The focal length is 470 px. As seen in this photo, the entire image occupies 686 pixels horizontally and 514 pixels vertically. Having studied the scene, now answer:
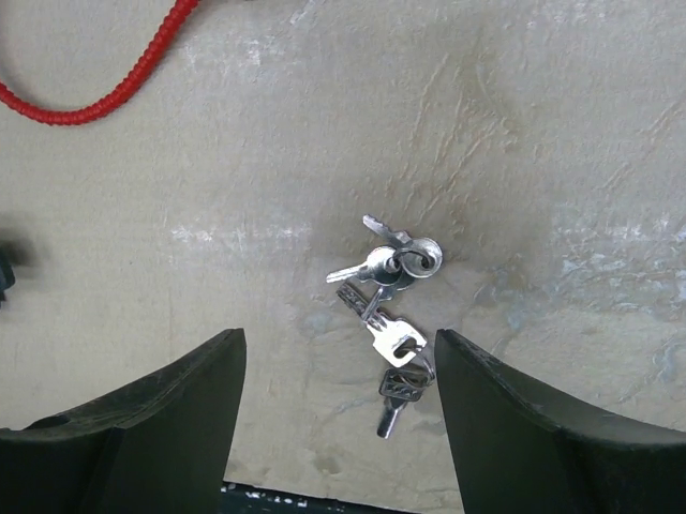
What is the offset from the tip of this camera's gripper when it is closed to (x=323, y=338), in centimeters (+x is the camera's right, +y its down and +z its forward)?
(-0.7, 0.7, 4.9)

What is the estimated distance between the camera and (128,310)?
21.7 cm

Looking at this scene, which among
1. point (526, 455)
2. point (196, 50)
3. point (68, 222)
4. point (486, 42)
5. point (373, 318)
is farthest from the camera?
point (68, 222)

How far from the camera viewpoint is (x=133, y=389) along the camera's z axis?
9.1 centimetres

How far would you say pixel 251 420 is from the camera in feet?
0.739

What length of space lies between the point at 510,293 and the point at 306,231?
8.0 cm

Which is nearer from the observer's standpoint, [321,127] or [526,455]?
[526,455]

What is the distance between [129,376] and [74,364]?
0.032 metres

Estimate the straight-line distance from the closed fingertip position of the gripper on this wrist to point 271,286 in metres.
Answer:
0.055

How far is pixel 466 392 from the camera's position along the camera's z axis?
10.9 centimetres

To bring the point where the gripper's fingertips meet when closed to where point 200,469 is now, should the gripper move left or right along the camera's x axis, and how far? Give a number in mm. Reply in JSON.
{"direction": "left", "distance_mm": 30}

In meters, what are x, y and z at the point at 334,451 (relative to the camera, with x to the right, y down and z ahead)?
(-0.004, 0.093, 0.220)

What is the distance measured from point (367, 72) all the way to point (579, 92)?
0.066m

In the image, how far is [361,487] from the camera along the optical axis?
8.86 inches

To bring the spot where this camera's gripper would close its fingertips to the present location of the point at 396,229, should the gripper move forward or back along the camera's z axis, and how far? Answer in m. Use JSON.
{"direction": "forward", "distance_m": 0.023}

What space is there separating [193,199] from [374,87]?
84mm

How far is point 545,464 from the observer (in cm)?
6.7

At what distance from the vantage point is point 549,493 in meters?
0.066

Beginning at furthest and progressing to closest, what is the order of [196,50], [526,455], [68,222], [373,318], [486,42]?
[68,222] > [373,318] > [196,50] > [486,42] > [526,455]

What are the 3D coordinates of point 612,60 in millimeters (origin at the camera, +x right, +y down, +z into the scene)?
(79, -57, 135)

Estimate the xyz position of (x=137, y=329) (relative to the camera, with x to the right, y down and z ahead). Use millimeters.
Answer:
(-97, 34, 220)

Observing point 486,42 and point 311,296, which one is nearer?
point 486,42

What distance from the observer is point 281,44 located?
0.510 feet

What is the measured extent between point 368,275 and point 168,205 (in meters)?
0.086

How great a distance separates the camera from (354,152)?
0.536ft

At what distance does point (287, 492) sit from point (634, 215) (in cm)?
20.3

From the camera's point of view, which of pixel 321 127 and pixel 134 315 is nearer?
pixel 321 127
